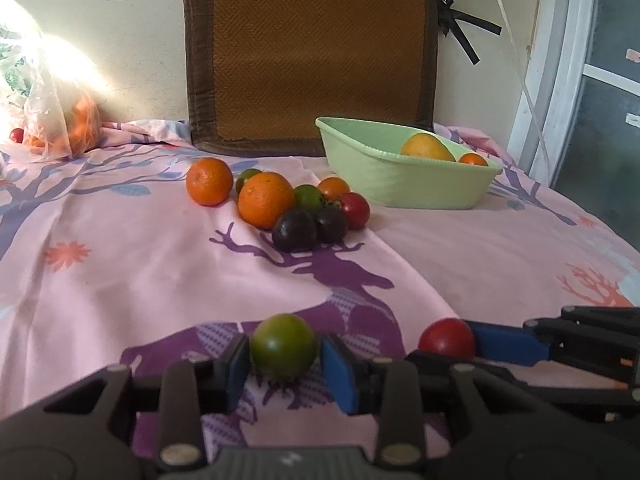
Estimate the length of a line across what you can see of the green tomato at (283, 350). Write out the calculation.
Real size ≈ 2.9 cm
Opposite edges: (283, 313), (283, 383)
Apparent size = 383 - 313 = 70 px
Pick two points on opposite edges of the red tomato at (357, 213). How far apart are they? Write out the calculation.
Real size ≈ 2.9 cm
Opposite edges: (350, 192), (363, 228)
Apparent size = sqrt((363 - 350)^2 + (228 - 192)^2) = 38 px
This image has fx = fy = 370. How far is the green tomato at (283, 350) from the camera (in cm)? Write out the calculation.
Depth = focal length * real size / apparent size = 370 * 2.9 / 70 = 15.3 cm
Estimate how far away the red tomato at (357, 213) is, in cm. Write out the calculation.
Depth = focal length * real size / apparent size = 370 * 2.9 / 38 = 28.2 cm
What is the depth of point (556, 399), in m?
0.094
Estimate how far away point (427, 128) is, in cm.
58.2
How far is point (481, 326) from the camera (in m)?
0.165
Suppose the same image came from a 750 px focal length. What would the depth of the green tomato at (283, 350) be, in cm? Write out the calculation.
Depth = focal length * real size / apparent size = 750 * 2.9 / 70 = 31.1 cm
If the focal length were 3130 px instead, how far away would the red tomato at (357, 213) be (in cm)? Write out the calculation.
Depth = focal length * real size / apparent size = 3130 * 2.9 / 38 = 238.9 cm
